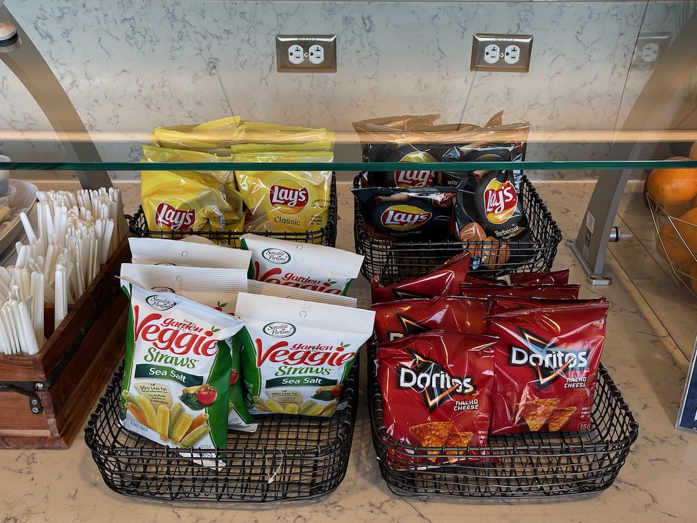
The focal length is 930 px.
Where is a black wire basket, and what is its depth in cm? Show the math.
Position in the image: (245, 456)
Edges: (93, 458), (349, 455)
Apparent size = sqrt((349 - 93)**2 + (458 - 455)**2) = 256 px
Real size ~ 29.1 cm
Distance = focal length * real size / apparent size = 930 * 29.1 / 256 = 105.7 cm
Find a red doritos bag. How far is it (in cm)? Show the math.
Position in the image: (547, 366)
Edges: (516, 432), (580, 302)
Apparent size = sqrt((580 - 516)**2 + (432 - 302)**2) = 145 px
Real size ~ 16.8 cm
Distance = focal length * real size / apparent size = 930 * 16.8 / 145 = 107.8 cm
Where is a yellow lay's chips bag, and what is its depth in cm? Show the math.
Position in the image: (217, 181)
Edges: (143, 144), (243, 212)
Apparent size = sqrt((243 - 143)**2 + (212 - 144)**2) = 121 px
Real size ~ 16.2 cm
Distance = focal length * real size / apparent size = 930 * 16.2 / 121 = 124.5 cm
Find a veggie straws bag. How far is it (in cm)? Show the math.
Position in the image: (180, 373)
Edges: (165, 294), (196, 461)
Apparent size = sqrt((196 - 165)**2 + (461 - 294)**2) = 170 px
Real size ~ 19.1 cm
Distance = focal length * real size / apparent size = 930 * 19.1 / 170 = 104.5 cm
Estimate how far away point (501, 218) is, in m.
1.233
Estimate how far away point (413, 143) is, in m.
1.033
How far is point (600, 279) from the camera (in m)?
1.427
